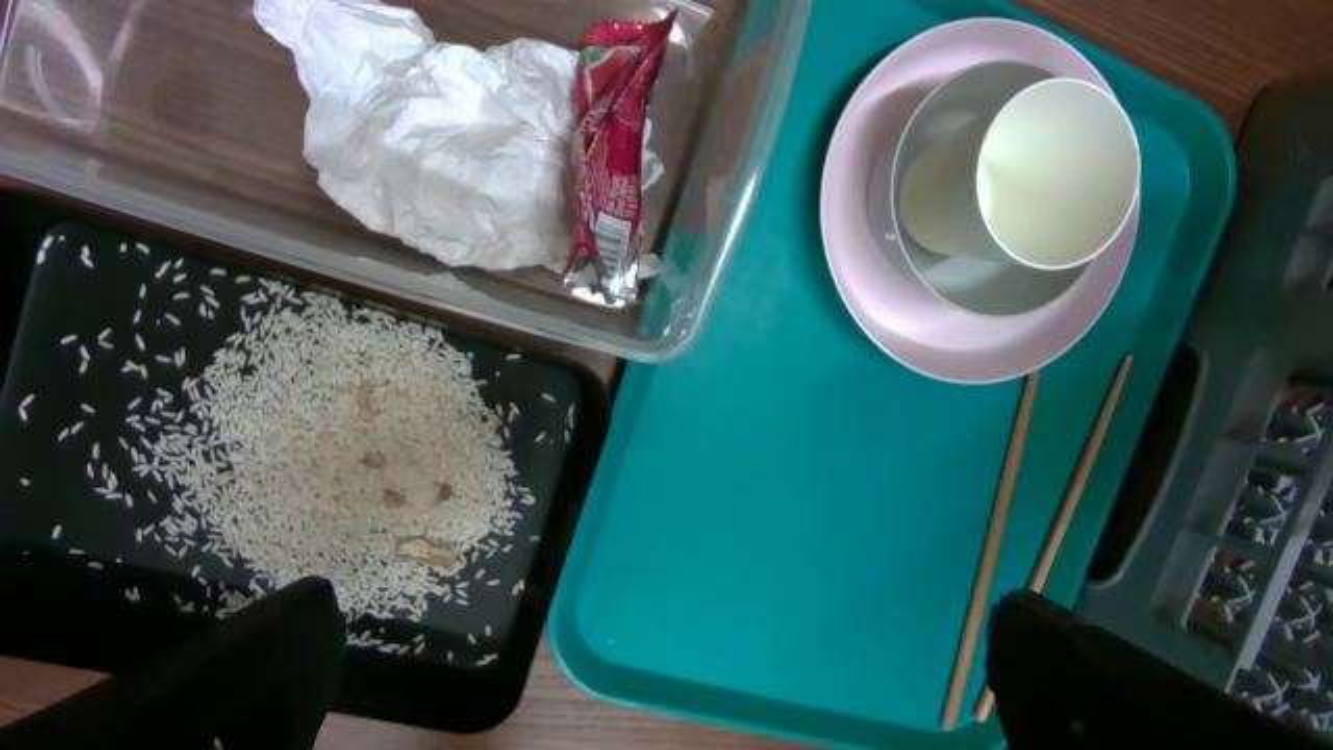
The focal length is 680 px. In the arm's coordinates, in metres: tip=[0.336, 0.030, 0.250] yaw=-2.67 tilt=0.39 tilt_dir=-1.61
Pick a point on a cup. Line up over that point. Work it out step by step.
Cup: at (1021, 188)
Spot straight below the gripper: (566, 383)
Gap right in the picture ≈ 0.180 m
Gap up in the picture ≈ 0.090 m
Picture right, in the arm's axes = (cos(yaw), sin(yaw)) = (cos(-2.67), sin(-2.67)) = (-0.891, -0.454)
Picture up, in the arm's axes = (-sin(yaw), cos(yaw)) = (0.454, -0.891)
Move = gap right × picture right + gap up × picture up = 0.180 × (-0.891, -0.454) + 0.090 × (0.454, -0.891) = (-0.120, -0.162) m
Target = tip + move = (0.336, 0.030) + (-0.120, -0.162) = (0.216, -0.132) m
Distance to move = √((-0.120)² + (-0.162)²) = 0.202 m
Lined up to begin with (within 0.02 m)? 0.202 ≥ 0.02, so no
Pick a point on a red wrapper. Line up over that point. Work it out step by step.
Red wrapper: at (621, 51)
Spot straight below the gripper: (566, 383)
Gap right in the picture ≈ 0.024 m
Gap up in the picture ≈ 0.156 m
Picture right, in the arm's axes = (cos(yaw), sin(yaw)) = (cos(-2.67), sin(-2.67)) = (-0.891, -0.454)
Picture up, in the arm's axes = (-sin(yaw), cos(yaw)) = (0.454, -0.891)
Move = gap right × picture right + gap up × picture up = 0.024 × (-0.891, -0.454) + 0.156 × (0.454, -0.891) = (0.049, -0.150) m
Target = tip + move = (0.336, 0.030) + (0.049, -0.150) = (0.385, -0.120) m
Distance to move = √(0.049² + (-0.150)²) = 0.158 m
Lined up to begin with (within 0.02 m)? 0.158 ≥ 0.02, so no
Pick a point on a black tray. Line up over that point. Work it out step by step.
Black tray: at (71, 623)
Spot straight below the gripper: (566, 383)
Gap right in the picture ≈ -0.233 m
Gap up in the picture ≈ -0.111 m
Picture right, in the arm's axes = (cos(yaw), sin(yaw)) = (cos(-2.67), sin(-2.67)) = (-0.891, -0.454)
Picture up, in the arm's axes = (-sin(yaw), cos(yaw)) = (0.454, -0.891)
Move = gap right × picture right + gap up × picture up = -0.233 × (-0.891, -0.454) + (-0.111) × (0.454, -0.891) = (0.157, 0.205) m
Target = tip + move = (0.336, 0.030) + (0.157, 0.205) = (0.493, 0.235) m
Distance to move = √(0.157² + 0.205²) = 0.258 m
Lined up to begin with (within 0.02 m)? 0.258 ≥ 0.02, so no
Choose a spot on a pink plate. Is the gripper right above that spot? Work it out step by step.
Pink plate: at (965, 346)
Spot straight below the gripper: (566, 383)
Gap right in the picture ≈ 0.219 m
Gap up in the picture ≈ 0.017 m
Picture right, in the arm's axes = (cos(yaw), sin(yaw)) = (cos(-2.67), sin(-2.67)) = (-0.891, -0.454)
Picture up, in the arm's axes = (-sin(yaw), cos(yaw)) = (0.454, -0.891)
Move = gap right × picture right + gap up × picture up = 0.219 × (-0.891, -0.454) + 0.017 × (0.454, -0.891) = (-0.187, -0.115) m
Target = tip + move = (0.336, 0.030) + (-0.187, -0.115) = (0.149, -0.085) m
Distance to move = √((-0.187)² + (-0.115)²) = 0.220 m
Lined up (within 0.02 m)? 0.220 ≥ 0.02, so no
